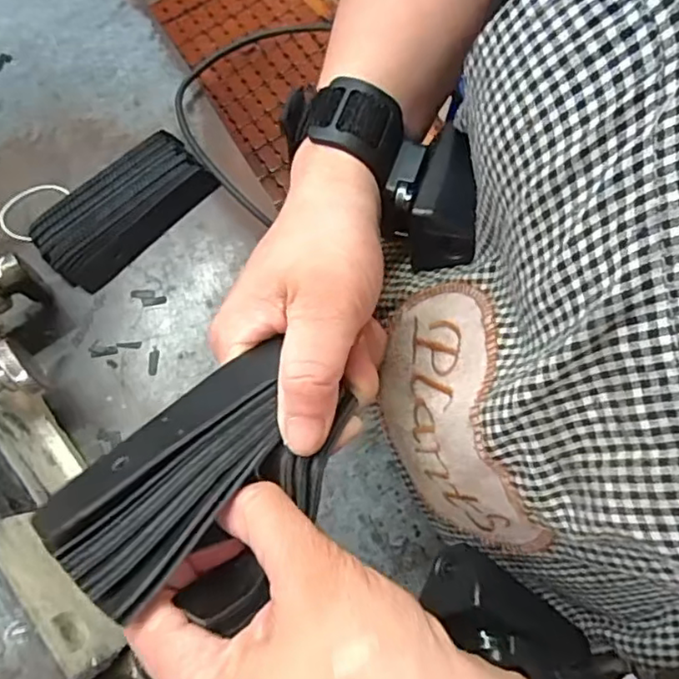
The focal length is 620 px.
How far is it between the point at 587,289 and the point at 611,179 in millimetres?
29

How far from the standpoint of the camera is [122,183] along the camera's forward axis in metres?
0.400

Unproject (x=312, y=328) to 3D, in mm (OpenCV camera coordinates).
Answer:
(-9, -4, 212)

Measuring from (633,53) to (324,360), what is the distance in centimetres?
12.3

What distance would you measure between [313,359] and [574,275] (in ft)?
0.282

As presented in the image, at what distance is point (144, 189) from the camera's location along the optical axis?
40.1 cm

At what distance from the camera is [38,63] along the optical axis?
17.14 inches

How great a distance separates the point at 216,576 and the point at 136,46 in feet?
1.276

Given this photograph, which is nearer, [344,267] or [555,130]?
[555,130]

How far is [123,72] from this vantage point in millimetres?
439

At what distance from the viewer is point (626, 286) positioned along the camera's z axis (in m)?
0.155

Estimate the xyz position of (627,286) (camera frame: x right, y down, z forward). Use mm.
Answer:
(72, -13, 155)

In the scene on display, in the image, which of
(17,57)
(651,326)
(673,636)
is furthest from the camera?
(17,57)

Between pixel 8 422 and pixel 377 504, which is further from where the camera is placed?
pixel 377 504

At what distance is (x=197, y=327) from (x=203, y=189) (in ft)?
0.307

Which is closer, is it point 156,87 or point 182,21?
point 156,87

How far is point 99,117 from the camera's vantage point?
0.431m

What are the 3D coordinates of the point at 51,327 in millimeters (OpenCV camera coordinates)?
(-181, -8, 390)

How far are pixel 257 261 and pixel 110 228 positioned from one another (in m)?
0.206

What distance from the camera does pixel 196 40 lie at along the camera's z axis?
0.651 metres

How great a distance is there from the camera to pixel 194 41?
2.135 feet

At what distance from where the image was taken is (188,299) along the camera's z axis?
39.8 cm

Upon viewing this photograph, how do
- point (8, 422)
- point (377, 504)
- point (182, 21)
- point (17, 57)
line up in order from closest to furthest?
point (8, 422) < point (377, 504) < point (17, 57) < point (182, 21)
